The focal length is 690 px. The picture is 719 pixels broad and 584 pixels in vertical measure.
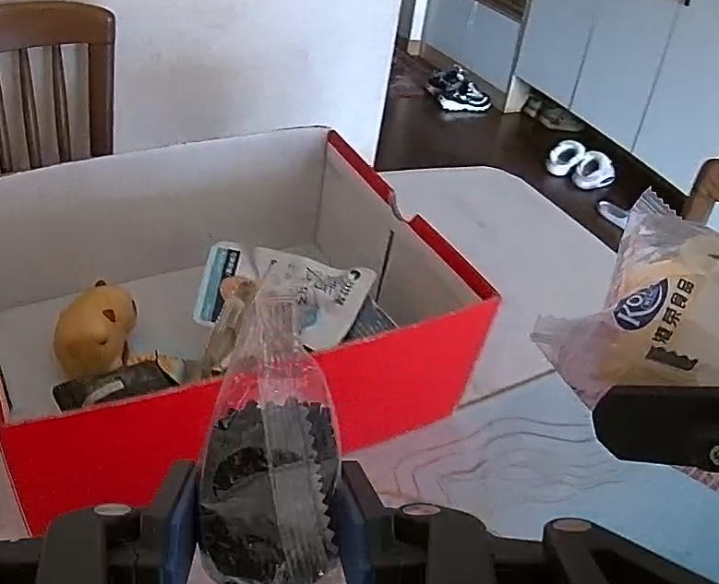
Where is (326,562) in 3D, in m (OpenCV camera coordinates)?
(-0.005, 0.051, 0.124)

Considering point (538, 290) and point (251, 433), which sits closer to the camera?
point (251, 433)

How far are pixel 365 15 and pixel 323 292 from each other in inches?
40.67

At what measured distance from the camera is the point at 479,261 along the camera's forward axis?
1.982ft

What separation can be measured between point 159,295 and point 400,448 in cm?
21.0

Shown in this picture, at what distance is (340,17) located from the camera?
1284mm

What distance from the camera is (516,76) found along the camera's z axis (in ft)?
8.910

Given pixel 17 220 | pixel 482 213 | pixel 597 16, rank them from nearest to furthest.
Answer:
pixel 17 220 < pixel 482 213 < pixel 597 16

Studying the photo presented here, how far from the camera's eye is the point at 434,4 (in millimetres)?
2985

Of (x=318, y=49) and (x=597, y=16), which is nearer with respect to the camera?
(x=318, y=49)

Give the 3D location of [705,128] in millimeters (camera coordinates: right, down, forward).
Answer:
(1143, -529, 2011)

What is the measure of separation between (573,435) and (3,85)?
0.990 metres

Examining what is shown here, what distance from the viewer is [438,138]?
100.28 inches

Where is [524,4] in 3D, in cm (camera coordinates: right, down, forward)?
(68.9, -114.6, 255.4)

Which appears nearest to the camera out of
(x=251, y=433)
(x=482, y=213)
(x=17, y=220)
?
(x=251, y=433)

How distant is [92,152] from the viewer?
111.8cm

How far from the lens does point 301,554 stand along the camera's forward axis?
0.403ft

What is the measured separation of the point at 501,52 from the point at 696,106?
96.0cm

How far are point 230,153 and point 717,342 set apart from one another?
0.399 metres

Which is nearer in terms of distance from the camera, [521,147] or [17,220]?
[17,220]

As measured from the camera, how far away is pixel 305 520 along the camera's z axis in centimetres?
12.3

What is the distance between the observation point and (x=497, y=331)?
0.535 meters

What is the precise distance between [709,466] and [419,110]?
2.697 metres
